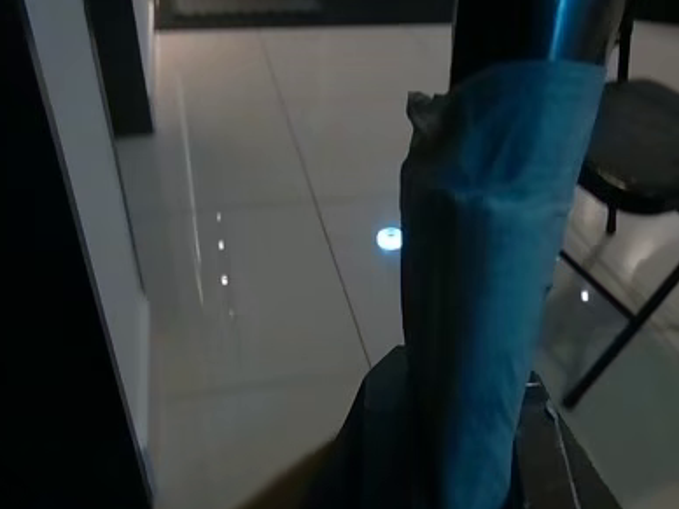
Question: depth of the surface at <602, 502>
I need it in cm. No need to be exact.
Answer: The depth is 7 cm.

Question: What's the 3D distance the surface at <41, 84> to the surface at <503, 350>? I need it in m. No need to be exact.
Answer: 0.61 m

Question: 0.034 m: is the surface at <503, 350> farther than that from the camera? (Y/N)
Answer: Y

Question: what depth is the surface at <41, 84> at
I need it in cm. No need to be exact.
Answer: Roughly 60 cm.

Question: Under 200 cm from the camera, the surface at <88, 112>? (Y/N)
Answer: Y

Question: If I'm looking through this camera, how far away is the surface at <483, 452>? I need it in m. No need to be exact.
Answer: 0.07 m from the camera.

